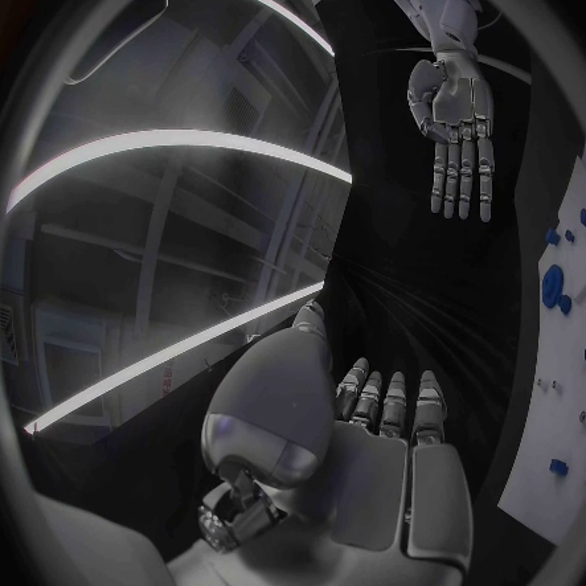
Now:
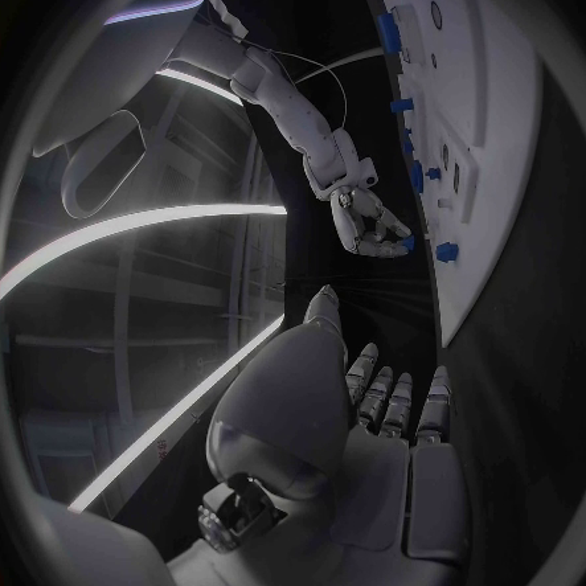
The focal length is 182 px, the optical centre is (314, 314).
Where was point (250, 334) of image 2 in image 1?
[280, 288]
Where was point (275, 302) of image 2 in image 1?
[314, 265]
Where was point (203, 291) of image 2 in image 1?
[244, 228]
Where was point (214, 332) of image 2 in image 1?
[246, 272]
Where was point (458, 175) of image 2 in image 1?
moved
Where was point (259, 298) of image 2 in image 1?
[299, 255]
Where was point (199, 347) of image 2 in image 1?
[227, 281]
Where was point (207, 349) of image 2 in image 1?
[235, 286]
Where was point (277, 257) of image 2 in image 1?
[327, 220]
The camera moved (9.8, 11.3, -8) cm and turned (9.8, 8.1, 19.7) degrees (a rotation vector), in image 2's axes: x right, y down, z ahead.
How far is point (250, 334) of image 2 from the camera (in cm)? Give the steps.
Same point in image 1: (280, 288)
Lens distortion: small
Without the rotation = (280, 288) rotated by (-9.8, -8.1, -19.7) degrees = (251, 336)
Parallax in y = 336 − 334 = 2 px, too small to triangulate
Depth by eye ≈ 245.5 cm
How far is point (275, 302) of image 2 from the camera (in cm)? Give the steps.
Same point in image 1: (314, 265)
Lens distortion: too large to triangulate
Depth by eye ≈ 289.3 cm
